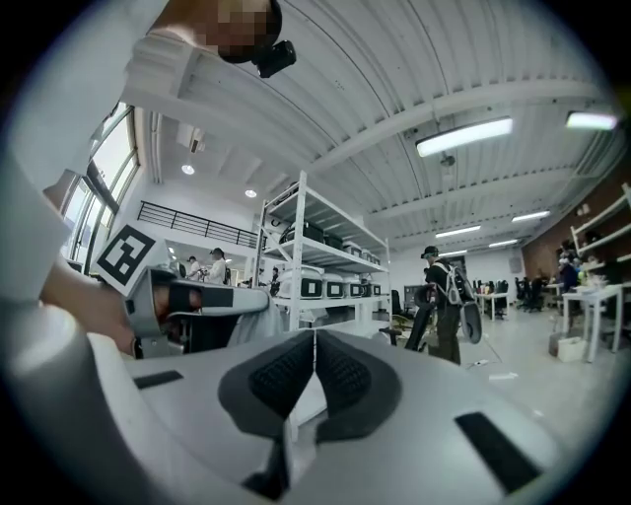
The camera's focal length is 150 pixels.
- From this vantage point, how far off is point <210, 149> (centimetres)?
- Roughly 348.8 cm.
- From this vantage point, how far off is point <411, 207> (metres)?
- It's roughly 2.750 m from the lens.
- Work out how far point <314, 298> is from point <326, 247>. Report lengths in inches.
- Close to 17.1 in.
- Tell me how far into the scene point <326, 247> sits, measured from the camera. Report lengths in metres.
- Roughly 1.169 m.
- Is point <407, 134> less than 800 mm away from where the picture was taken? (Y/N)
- N
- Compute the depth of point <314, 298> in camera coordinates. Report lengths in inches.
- About 47.1 in.
